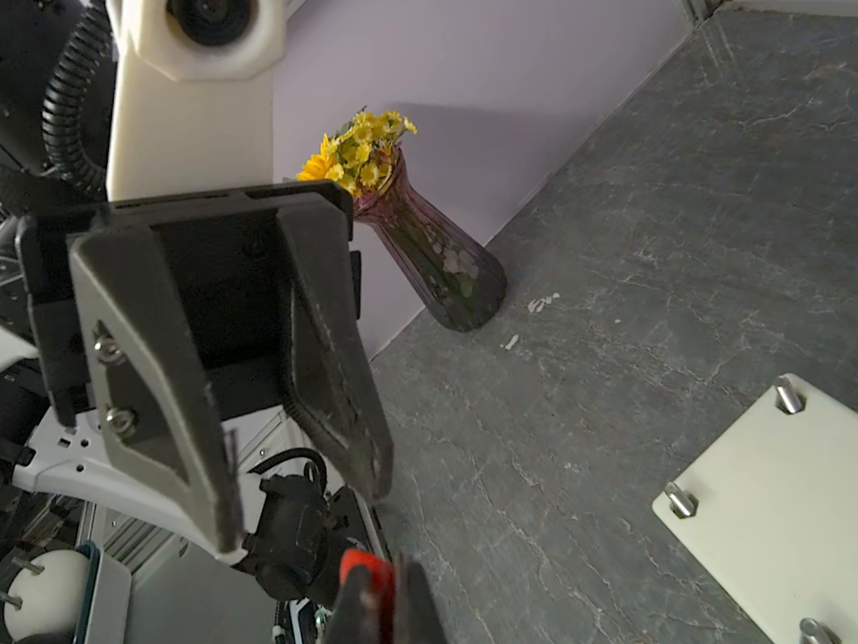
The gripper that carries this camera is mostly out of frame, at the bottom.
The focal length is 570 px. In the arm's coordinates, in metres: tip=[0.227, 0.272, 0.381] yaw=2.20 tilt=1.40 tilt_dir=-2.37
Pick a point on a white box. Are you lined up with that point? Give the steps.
White box: at (837, 560)
Spot straight below the gripper: below the picture
Offset right in the picture ≈ 0.062 m
Offset up in the picture ≈ 0.090 m
Picture right, in the arm's axes = (cos(yaw), sin(yaw)) = (cos(2.20), sin(2.20)) = (-0.589, 0.808)
Picture up, in the arm's axes = (-sin(yaw), cos(yaw)) = (-0.808, -0.589)
Move = offset right · picture right + offset up · picture up = 0.062 · (-0.589, 0.808) + 0.090 · (-0.808, -0.589) = (-0.109, -0.003) m
Target = tip + move = (0.227, 0.272) + (-0.109, -0.003) = (0.118, 0.269) m
Distance to move = √((-0.109)² + (-0.003)²) = 0.109 m
Lined up (within 0.02 m)? 0.109 ≥ 0.02, so no
